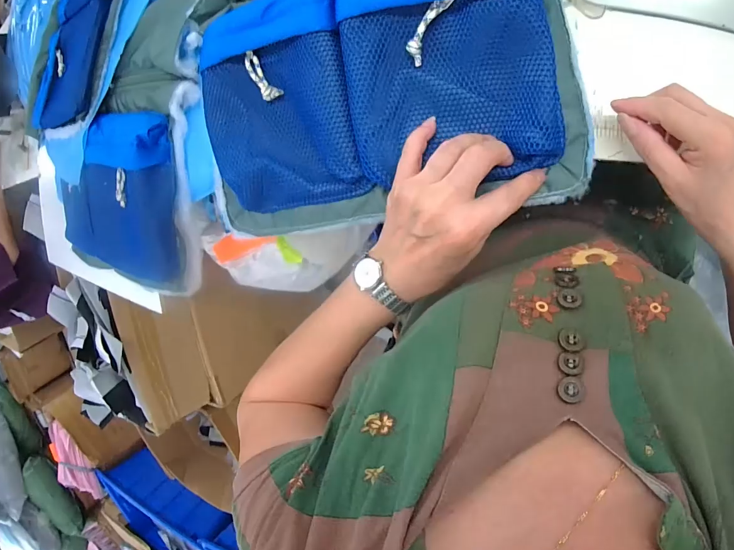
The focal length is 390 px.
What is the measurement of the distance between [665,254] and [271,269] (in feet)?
2.04

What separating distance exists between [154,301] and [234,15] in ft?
1.15

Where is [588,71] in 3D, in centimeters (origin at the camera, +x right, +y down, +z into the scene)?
(15.5, -14.8, 21.8)

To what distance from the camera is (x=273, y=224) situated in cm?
35.0

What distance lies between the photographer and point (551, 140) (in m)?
0.23

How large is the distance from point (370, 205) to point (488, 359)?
0.18 metres

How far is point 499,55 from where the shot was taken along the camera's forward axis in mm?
220

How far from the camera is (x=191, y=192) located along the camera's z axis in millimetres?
371

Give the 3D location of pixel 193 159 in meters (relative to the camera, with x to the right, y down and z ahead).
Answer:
(-0.183, -0.109, 0.357)

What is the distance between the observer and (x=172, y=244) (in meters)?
0.40

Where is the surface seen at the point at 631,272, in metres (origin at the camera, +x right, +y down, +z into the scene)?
(0.162, 0.002, 0.200)

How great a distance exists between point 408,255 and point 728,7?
335 millimetres

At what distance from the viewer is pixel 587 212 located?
0.37 meters

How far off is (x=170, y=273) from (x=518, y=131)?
394 millimetres

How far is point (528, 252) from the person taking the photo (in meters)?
0.32

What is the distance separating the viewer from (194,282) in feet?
1.38

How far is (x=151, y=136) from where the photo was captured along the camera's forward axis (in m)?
0.34

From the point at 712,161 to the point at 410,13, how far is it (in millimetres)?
222
